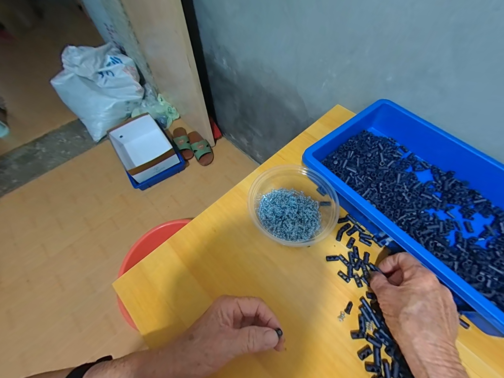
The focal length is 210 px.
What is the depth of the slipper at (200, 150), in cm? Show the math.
Opposite edges: (195, 131), (207, 165)
Actual span across the view ~ 18.6 cm
Apparent span = sqrt((207 - 195)**2 + (165 - 131)**2) = 36 px
Distance from the camera = focal length * actual span / apparent span = 210 * 18.6 / 36 = 108.5 cm
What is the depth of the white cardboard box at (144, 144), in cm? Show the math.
Opposite edges: (128, 120), (158, 174)
Actual span across the view ~ 29.7 cm
Apparent span = sqrt((158 - 128)**2 + (174 - 120)**2) = 62 px
Distance from the camera = focal length * actual span / apparent span = 210 * 29.7 / 62 = 100.6 cm
